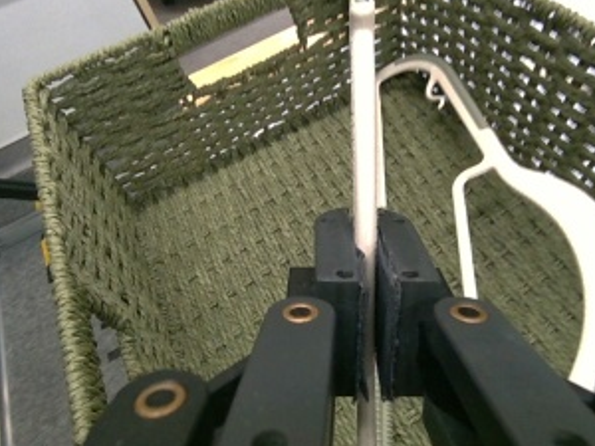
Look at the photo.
Find the distance between pixel (560, 328) and the camera.
A) 41 cm B) 23 cm
B
Tell me how far it is between pixel (326, 361) and pixel (560, 328).
A) 22 cm B) 11 cm C) 2 cm D) 5 cm
A
Do you think pixel (167, 123) or pixel (62, 403) is closer to the camera?
A) pixel (62, 403) B) pixel (167, 123)
B
Now find how far pixel (580, 121) is from pixel (167, 123).
A) 25 cm B) 6 cm C) 13 cm D) 3 cm
A
In this picture, how far from the camera is pixel (268, 341)?
A) 7 cm B) 3 cm C) 1 cm
A
how far away is pixel (14, 357) from pixel (62, 403)
A) 39 cm B) 19 cm C) 172 cm D) 82 cm
B
closer to camera: pixel (326, 361) or pixel (580, 121)?
A) pixel (580, 121) B) pixel (326, 361)
B
Give me the range from the camera to pixel (14, 357).
A) 146 cm B) 70 cm C) 101 cm
C
